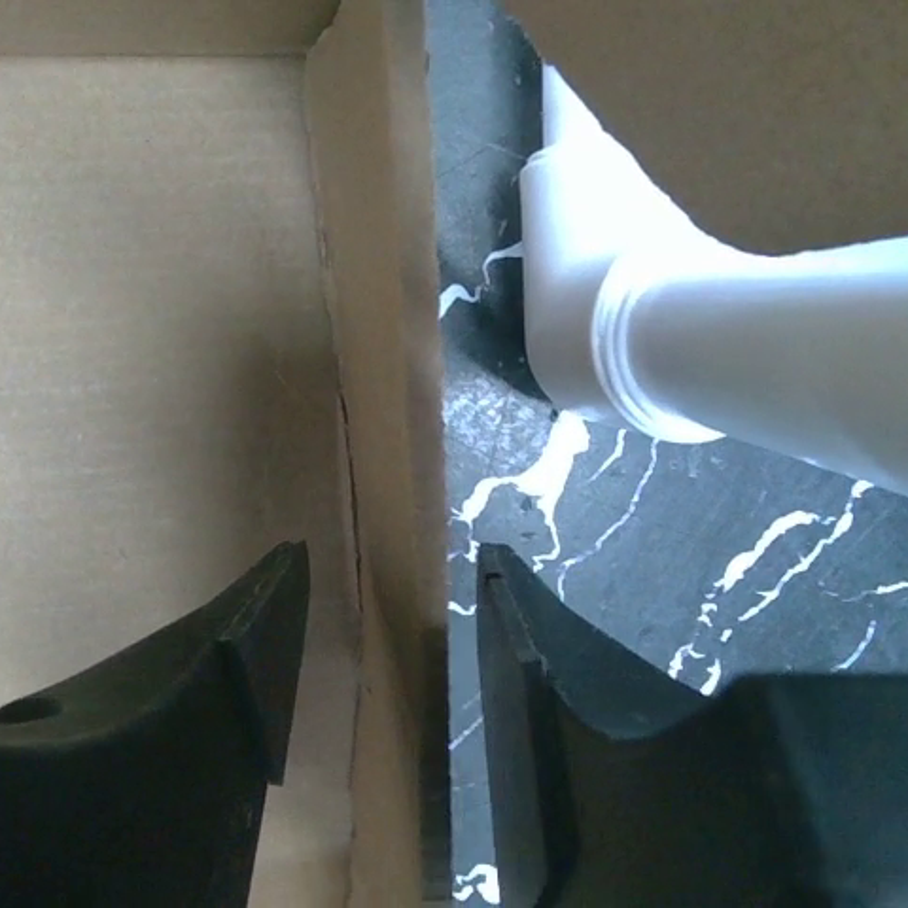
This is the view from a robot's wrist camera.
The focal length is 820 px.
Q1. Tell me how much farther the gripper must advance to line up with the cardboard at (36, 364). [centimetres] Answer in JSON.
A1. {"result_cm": 2.9}

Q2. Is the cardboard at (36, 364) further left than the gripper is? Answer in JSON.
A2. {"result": true}

